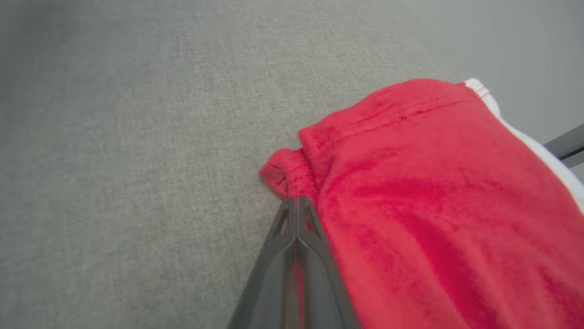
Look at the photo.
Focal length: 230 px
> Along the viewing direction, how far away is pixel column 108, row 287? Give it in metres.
0.094 meters
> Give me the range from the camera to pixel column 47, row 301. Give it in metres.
0.090 meters
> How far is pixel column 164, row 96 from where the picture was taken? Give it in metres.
0.138 meters
